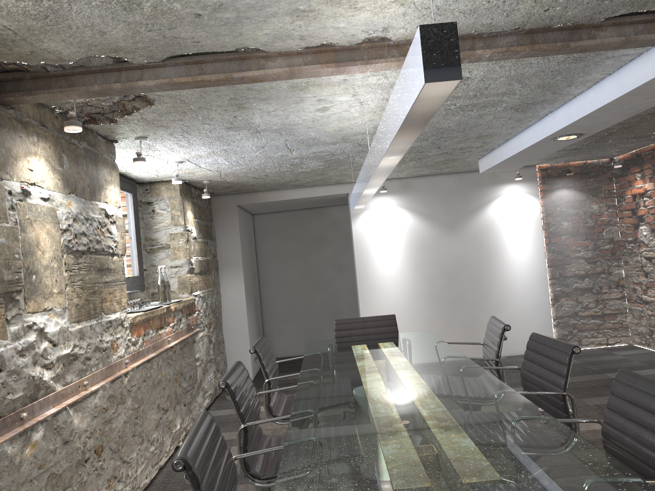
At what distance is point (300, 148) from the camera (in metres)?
4.26

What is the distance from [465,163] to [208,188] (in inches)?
105

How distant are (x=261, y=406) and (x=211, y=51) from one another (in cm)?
380

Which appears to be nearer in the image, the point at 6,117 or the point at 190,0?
the point at 190,0

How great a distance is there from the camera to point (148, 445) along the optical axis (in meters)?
3.57

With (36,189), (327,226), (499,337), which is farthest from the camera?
(327,226)

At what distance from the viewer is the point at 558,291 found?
624cm

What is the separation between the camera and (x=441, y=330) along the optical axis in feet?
21.3

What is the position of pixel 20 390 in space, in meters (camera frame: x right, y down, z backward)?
(-1.19, 0.56, -2.19)

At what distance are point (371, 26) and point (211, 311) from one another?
4.27 m

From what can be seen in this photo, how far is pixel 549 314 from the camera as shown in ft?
21.3

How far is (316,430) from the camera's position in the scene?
2.00m

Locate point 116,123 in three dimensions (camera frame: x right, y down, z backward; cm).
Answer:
(-115, -66, -309)

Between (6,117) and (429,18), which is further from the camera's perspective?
(6,117)

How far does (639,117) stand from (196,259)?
3.95 m

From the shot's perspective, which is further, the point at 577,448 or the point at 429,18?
the point at 429,18

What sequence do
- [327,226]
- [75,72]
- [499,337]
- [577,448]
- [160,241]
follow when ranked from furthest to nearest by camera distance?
[327,226] → [160,241] → [499,337] → [75,72] → [577,448]

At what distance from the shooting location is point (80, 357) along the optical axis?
275 centimetres

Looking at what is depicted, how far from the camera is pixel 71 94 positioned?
228 cm

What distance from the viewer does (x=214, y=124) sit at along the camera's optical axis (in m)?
3.32

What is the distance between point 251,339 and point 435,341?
338 centimetres

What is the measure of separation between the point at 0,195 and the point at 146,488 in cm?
213

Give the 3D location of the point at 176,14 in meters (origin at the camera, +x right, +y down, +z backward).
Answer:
(-0.49, -0.75, -1.85)
